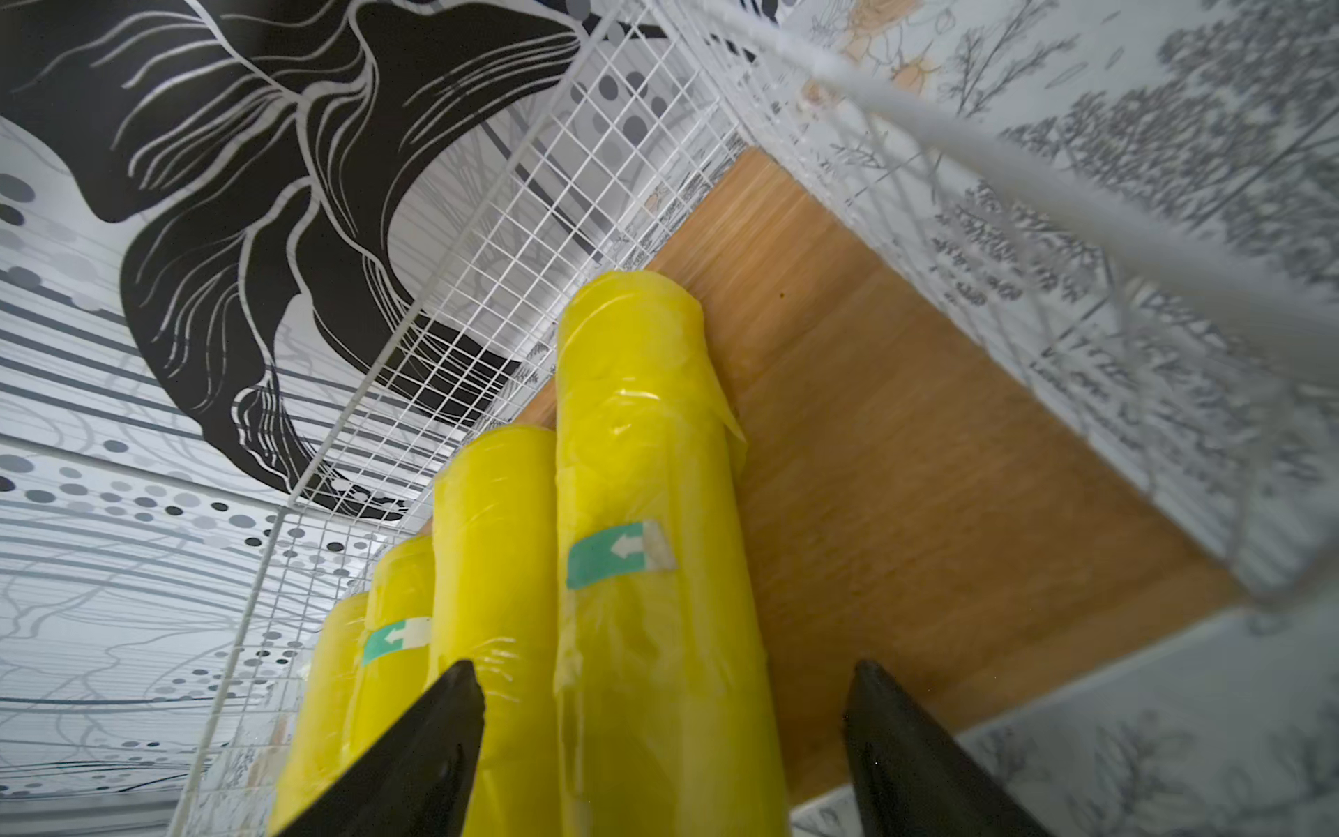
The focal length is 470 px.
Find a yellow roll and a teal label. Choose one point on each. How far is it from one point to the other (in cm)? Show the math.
Yellow roll: pixel (667, 725), depth ≈ 8.3 cm
Teal label: pixel (630, 547), depth ≈ 10.0 cm
Difference in the image plane ≈ 2.6 cm
Depth difference = 10.0 − 8.3 = 1.7 cm
Straight-line distance = √(difference in the image plane² + depth difference²) = √(2.6² + 1.7²) = 3.1 cm
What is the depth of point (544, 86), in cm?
25.5
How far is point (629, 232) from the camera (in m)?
0.271
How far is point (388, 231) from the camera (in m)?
0.278
